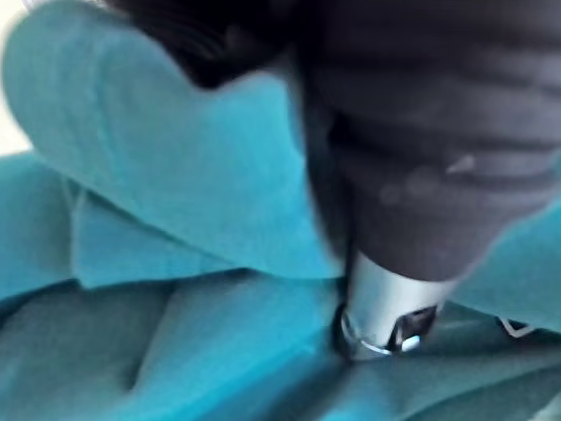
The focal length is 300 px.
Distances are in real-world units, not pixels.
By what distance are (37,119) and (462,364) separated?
0.388ft

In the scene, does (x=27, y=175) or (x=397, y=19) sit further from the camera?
(x=27, y=175)

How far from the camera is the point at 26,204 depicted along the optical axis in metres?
0.075

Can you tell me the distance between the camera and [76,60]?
1.97 inches

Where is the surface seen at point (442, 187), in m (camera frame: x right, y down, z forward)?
(0.027, -0.004, 0.049)

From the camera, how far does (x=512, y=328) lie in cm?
8.4

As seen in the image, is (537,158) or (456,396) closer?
(537,158)

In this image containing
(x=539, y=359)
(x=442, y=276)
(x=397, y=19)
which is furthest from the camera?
(x=539, y=359)

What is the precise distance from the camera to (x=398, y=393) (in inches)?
3.24

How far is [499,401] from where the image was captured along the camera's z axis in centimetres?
8.1

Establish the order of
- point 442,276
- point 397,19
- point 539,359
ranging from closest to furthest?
point 397,19 → point 442,276 → point 539,359

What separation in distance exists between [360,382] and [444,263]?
47 millimetres

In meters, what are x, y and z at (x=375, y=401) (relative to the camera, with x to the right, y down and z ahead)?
(0.027, 0.055, 0.082)

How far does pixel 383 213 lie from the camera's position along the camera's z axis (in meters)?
0.055

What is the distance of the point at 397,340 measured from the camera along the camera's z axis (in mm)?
73

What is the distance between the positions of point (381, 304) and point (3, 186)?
9.5 cm

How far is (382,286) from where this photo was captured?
0.206 ft

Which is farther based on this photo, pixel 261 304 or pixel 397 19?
pixel 261 304

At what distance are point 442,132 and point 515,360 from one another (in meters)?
0.082

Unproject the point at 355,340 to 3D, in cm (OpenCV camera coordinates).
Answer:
(2.0, 3.6, 7.9)

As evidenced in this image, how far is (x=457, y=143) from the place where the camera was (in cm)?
4.6

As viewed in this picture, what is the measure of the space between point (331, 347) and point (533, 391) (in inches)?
2.35

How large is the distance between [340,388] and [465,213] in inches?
2.45
